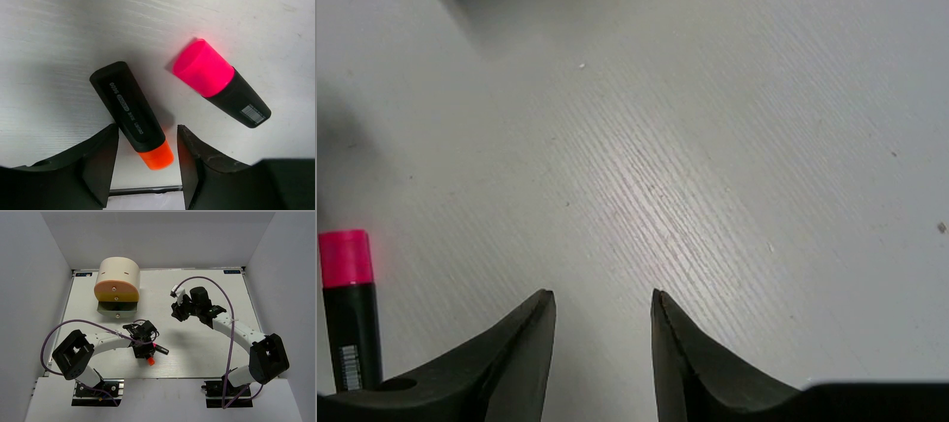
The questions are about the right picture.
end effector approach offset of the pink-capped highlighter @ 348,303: 6.1 centimetres
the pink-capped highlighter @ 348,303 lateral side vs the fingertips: left
